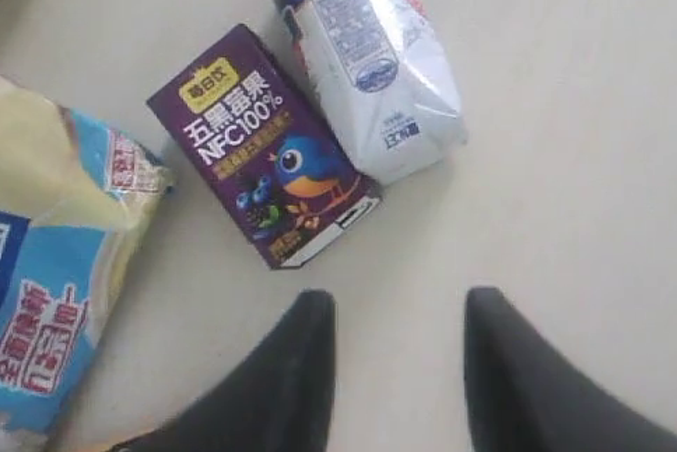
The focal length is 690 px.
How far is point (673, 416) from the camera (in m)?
0.26
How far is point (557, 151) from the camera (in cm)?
28.0
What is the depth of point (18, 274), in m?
0.24
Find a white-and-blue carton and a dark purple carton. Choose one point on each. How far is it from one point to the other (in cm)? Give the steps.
White-and-blue carton: at (358, 32), depth ≈ 24.1 cm
Dark purple carton: at (262, 144), depth ≈ 26.1 cm
Difference in the image plane ≈ 5.3 cm
Depth difference = 26.1 − 24.1 = 2.0 cm
Total distance = √(difference in the image plane² + depth difference²) = √(5.3² + 2.0²) = 5.7 cm
